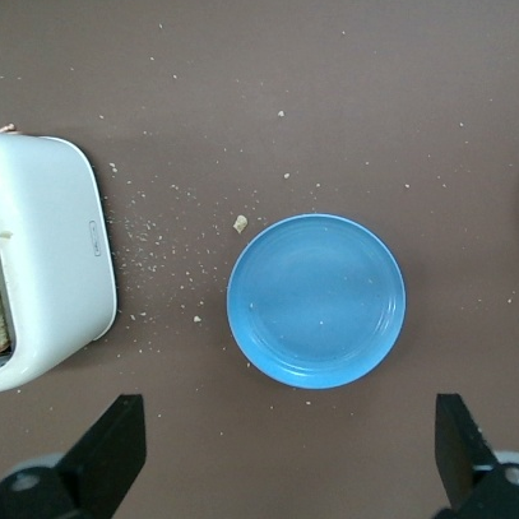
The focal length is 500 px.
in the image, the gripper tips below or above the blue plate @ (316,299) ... below
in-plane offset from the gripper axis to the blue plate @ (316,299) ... 0.2 cm to the right, 6.4 cm down
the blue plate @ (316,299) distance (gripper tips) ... 40.0 cm
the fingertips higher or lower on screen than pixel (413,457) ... higher
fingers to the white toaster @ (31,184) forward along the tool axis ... 26.0 cm
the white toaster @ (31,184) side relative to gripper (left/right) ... left
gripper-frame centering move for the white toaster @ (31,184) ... 23.9 cm to the left, 6.9 cm up
